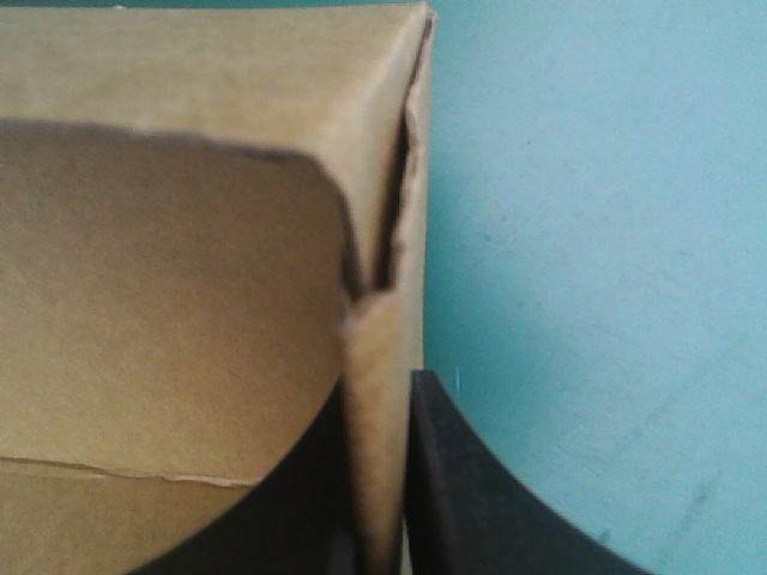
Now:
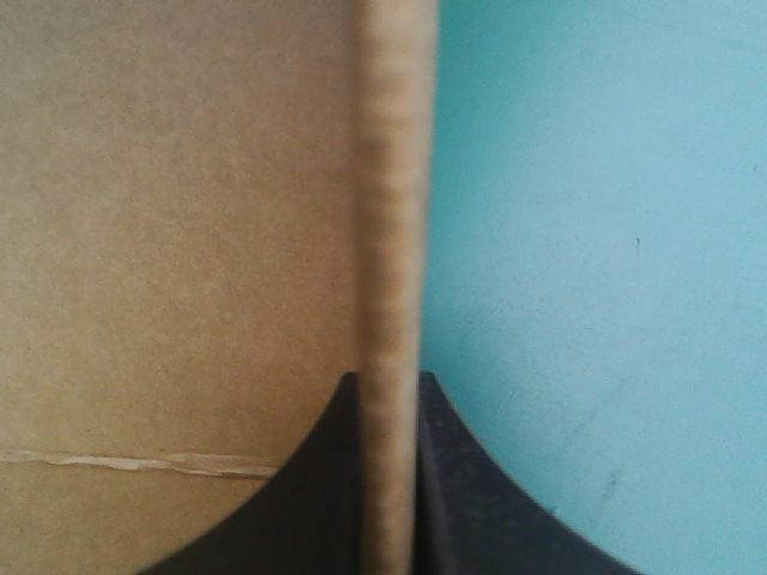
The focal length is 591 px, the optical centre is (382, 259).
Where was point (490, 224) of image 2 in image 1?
[536, 43]
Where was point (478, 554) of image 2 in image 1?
on the gripper
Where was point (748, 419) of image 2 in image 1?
out of view
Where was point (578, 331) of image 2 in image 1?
[678, 247]
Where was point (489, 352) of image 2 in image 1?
[519, 279]
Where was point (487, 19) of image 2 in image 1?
out of view
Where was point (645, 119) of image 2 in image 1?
out of view
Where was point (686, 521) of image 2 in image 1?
out of view
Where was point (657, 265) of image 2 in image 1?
out of view
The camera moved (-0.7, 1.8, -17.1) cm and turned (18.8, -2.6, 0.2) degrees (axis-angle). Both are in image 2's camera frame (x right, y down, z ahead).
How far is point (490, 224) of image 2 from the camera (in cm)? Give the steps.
Same point in image 1: (536, 43)
Lens distortion: small
Without the rotation = (536, 43) rotated by (-18.8, 2.6, -0.2) degrees = (554, 244)
Shift in x = 554 - 490 = 64 px
Pixels from centre = 554 - 382 = 172 px
Depth = (focal length * move right - pixels from centre * move ahead) / shift = (591 * (-0.7) - 172 * (-17.1)) / 64 = (-413.7 - (-2941.2)) / 64 = 2527.5 / 64 = 39.5 cm
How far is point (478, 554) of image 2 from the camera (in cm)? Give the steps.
Same point in image 1: it moves with the camera, so can't triangulate
Estimated depth ≈ 6.2 cm
